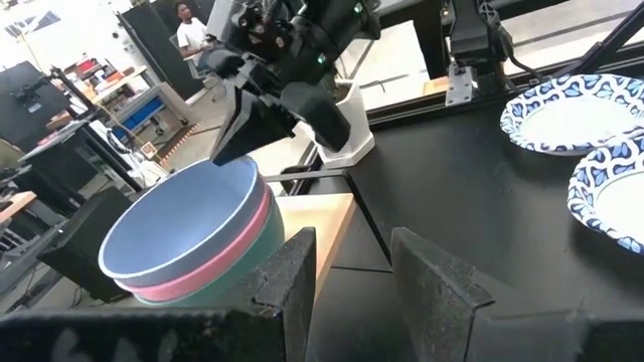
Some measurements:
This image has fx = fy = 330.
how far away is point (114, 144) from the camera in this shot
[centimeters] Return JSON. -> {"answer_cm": 338.6}
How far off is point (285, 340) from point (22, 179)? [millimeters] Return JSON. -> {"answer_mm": 3697}
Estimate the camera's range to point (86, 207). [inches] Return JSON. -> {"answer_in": 95.1}
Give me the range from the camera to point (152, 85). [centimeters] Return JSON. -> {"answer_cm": 533.1}
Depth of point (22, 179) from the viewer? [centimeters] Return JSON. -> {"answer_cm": 273.3}
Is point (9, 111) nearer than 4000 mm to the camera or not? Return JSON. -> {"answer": true}
